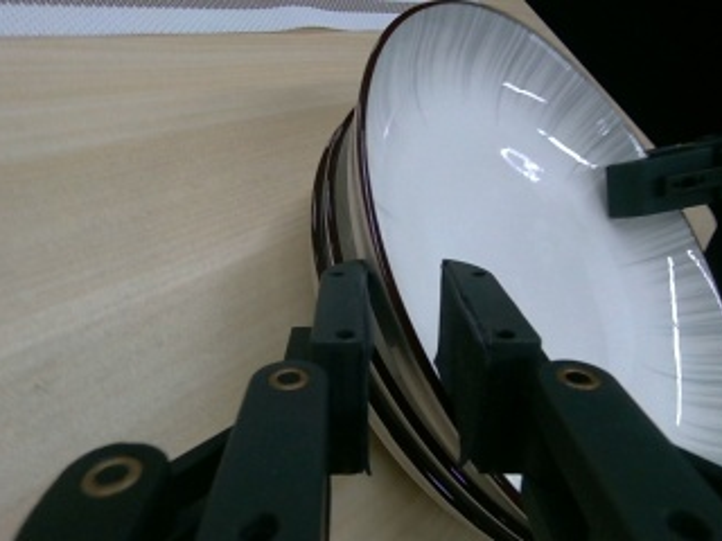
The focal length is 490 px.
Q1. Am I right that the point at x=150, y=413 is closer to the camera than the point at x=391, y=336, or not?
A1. no

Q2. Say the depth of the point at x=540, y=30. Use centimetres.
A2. 45.7

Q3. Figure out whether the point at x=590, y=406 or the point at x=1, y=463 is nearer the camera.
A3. point at x=590, y=406

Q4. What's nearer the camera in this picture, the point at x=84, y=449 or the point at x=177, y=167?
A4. point at x=84, y=449

